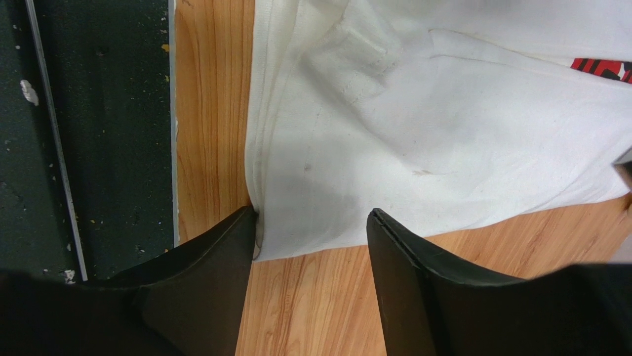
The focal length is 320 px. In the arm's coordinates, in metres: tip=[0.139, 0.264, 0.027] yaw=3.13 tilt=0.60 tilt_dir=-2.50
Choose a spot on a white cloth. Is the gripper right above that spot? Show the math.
White cloth: at (424, 119)
Going straight down, the gripper lands at: (303, 205)
Error right in the image ≈ 0.071 m
Error up in the image ≈ 0.032 m
Image right, in the arm's axes = (cos(yaw), sin(yaw)) = (cos(3.13), sin(3.13)) = (-1.000, 0.012)
Image up, in the arm's axes = (-sin(yaw), cos(yaw)) = (-0.012, -1.000)
Move = error right · image right + error up · image up = 0.071 · (-1.000, 0.012) + 0.032 · (-0.012, -1.000) = (-0.071, -0.031) m
Goal = tip + move = (0.139, 0.264) + (-0.071, -0.031) = (0.068, 0.233) m
Length of the move = √((-0.071)² + (-0.031)²) = 0.077 m
Lined up (within 0.02 m)? 0.077 ≥ 0.02, so no
